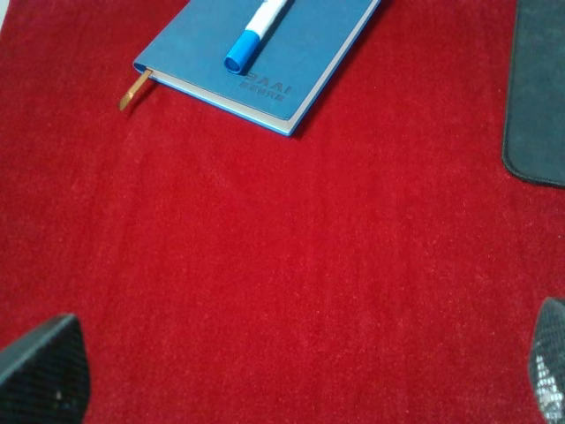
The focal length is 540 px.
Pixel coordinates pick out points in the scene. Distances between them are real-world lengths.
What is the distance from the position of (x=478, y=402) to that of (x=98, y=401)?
0.768 feet

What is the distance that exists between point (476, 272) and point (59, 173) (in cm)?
33.9

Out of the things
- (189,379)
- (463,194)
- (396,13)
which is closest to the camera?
(189,379)

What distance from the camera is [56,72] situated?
0.514 m

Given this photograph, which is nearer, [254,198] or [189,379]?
[189,379]

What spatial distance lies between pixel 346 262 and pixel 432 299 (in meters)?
0.064

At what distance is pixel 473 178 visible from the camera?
42.5 centimetres

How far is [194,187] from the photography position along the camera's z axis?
0.438m

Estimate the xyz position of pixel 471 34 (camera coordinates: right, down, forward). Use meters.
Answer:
(0.177, -0.161, 0.506)

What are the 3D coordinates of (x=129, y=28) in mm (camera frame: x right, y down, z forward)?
(-151, -177, 536)

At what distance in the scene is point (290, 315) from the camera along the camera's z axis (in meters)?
0.368

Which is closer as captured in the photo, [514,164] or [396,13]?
[514,164]

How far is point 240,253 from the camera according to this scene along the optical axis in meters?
0.400

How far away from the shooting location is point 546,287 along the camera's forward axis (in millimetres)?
368

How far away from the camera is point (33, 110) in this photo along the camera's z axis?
0.491 m

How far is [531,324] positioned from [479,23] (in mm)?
298

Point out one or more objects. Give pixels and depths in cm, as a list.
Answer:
- pen (256, 36): 46.6 cm
- orange ribbon (134, 91): 47.3 cm

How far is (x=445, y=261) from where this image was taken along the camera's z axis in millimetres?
385
